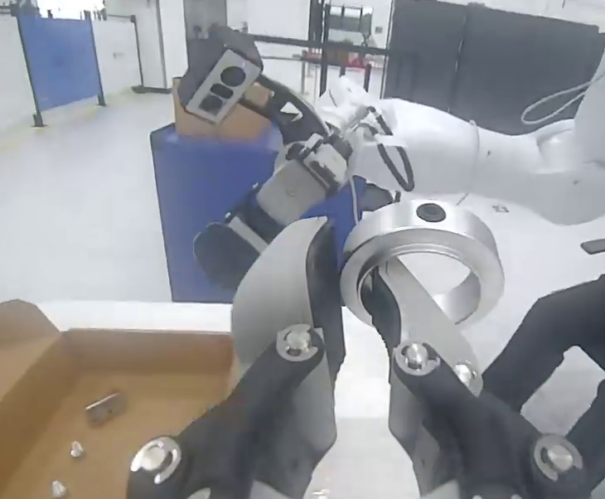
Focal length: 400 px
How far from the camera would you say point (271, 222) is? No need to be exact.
33cm

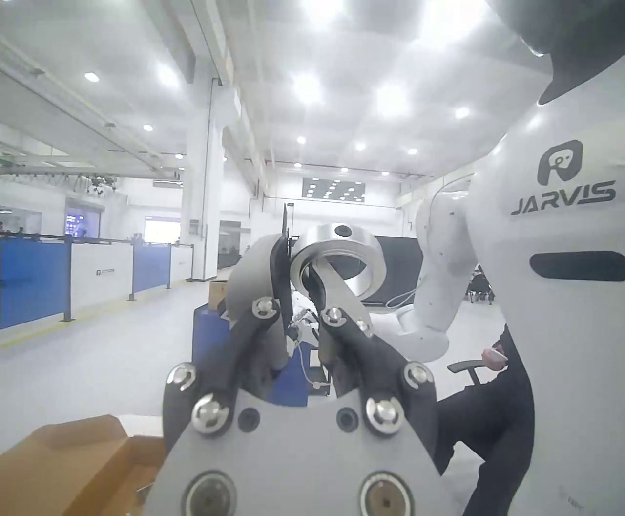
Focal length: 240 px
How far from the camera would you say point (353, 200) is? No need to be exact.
793cm

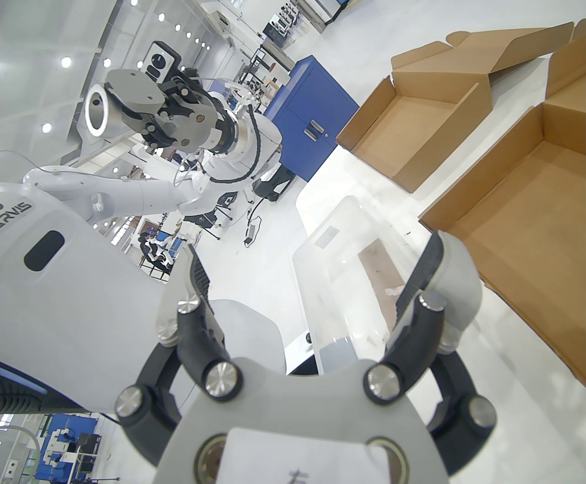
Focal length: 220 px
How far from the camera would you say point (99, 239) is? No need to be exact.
34cm

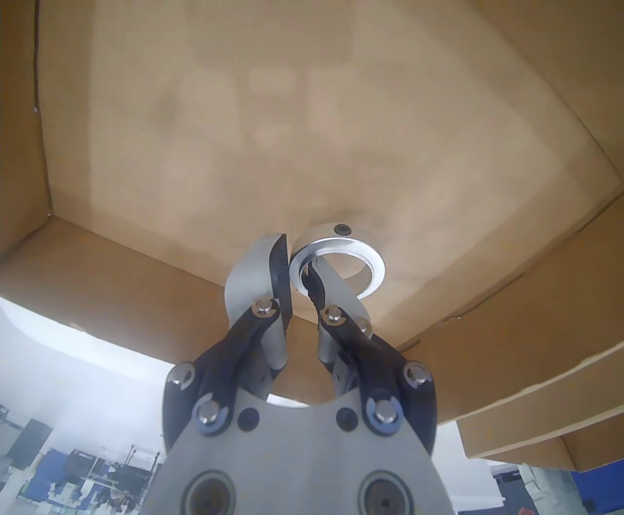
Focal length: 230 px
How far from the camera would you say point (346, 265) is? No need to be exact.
16cm

